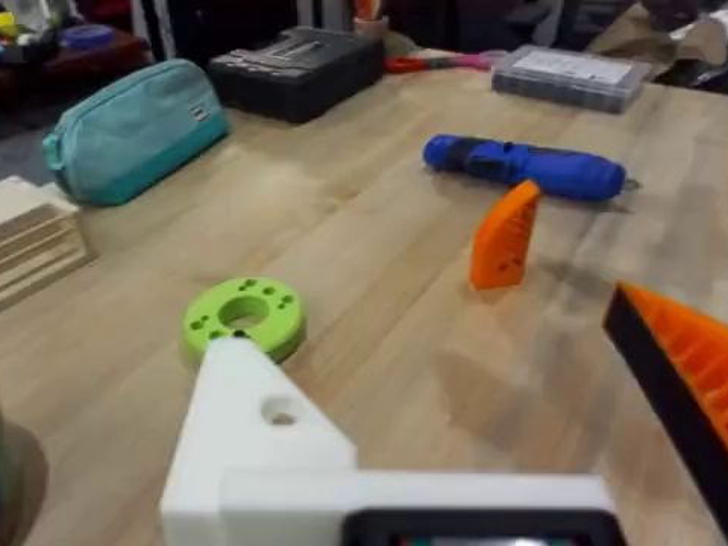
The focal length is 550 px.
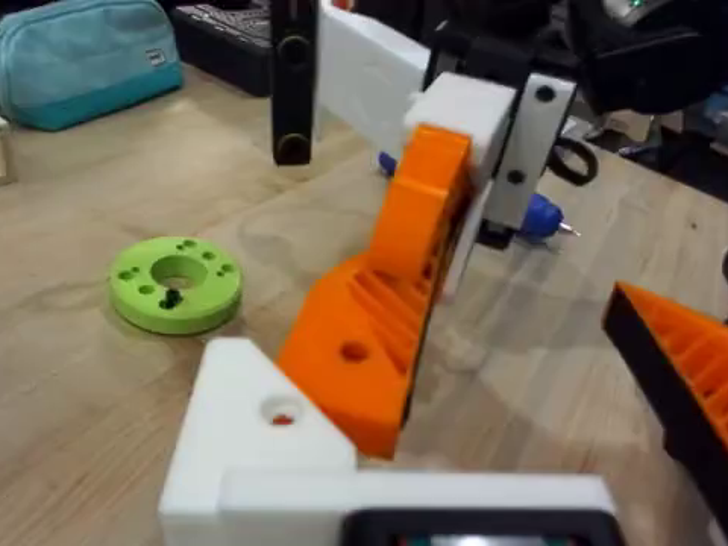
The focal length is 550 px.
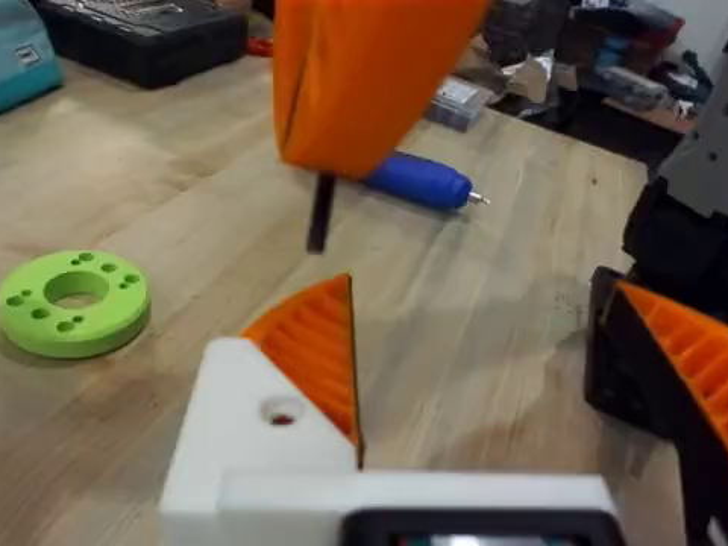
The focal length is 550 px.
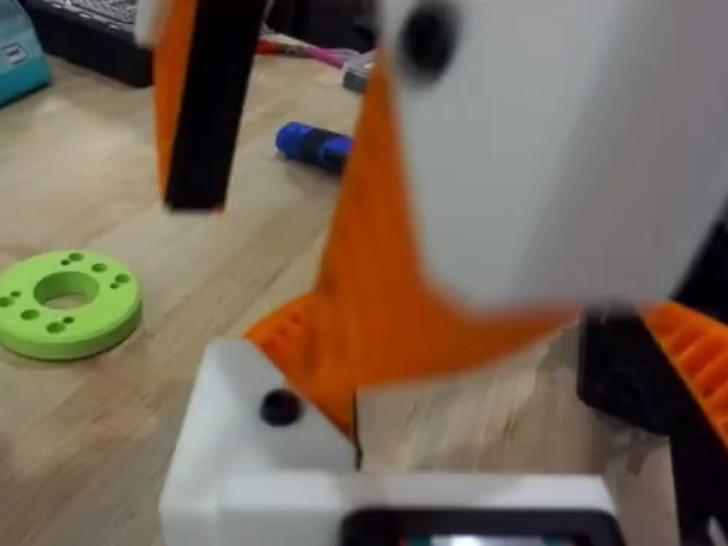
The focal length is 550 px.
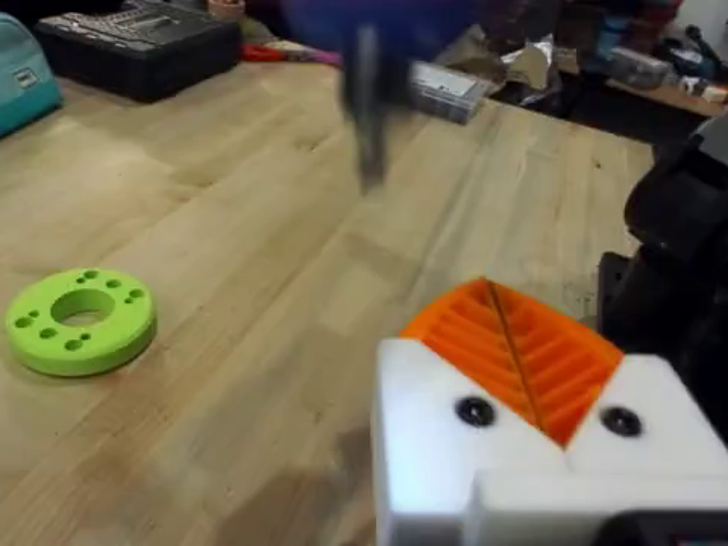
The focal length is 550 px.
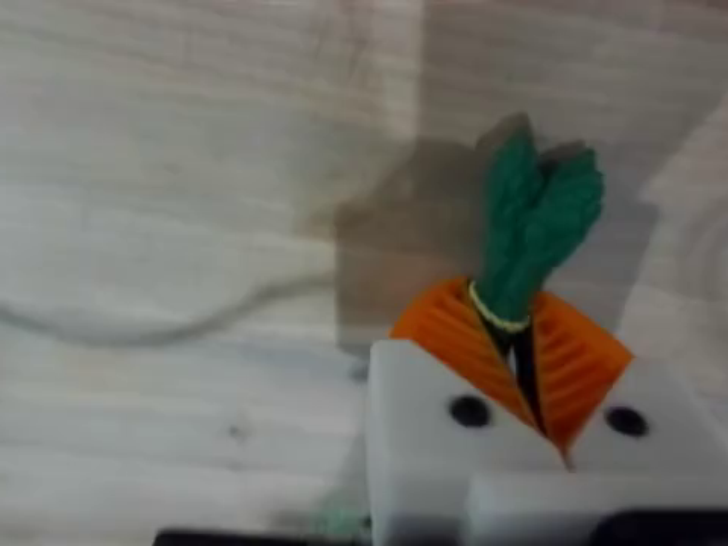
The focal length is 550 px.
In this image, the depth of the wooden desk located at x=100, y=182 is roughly 170 millimetres.
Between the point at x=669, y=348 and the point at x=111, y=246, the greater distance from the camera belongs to the point at x=669, y=348.
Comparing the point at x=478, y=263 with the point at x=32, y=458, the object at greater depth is the point at x=32, y=458.
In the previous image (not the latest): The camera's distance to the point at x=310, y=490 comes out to 305 millimetres.
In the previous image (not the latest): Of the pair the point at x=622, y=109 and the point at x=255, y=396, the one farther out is the point at x=622, y=109.
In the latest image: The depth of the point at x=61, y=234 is 180 millimetres.
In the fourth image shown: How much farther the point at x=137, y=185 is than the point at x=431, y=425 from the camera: 139 millimetres.
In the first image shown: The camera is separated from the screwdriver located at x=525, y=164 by 562 millimetres.
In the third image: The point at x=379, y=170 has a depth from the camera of 577 millimetres.
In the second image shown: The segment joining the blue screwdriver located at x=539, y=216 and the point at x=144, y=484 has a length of 434 millimetres.
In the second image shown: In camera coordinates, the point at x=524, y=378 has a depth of 416 millimetres.
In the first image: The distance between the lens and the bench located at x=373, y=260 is 492 millimetres.
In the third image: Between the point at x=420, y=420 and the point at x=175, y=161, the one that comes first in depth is the point at x=420, y=420.
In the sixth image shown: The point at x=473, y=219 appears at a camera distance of 181 millimetres.
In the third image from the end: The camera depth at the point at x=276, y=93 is 753 millimetres.
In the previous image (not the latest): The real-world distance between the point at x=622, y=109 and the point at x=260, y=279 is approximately 1628 millimetres.
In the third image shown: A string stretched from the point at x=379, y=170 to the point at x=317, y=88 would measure 479 millimetres.
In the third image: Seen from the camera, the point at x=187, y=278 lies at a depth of 417 millimetres.
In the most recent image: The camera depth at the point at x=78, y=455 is 250 millimetres.
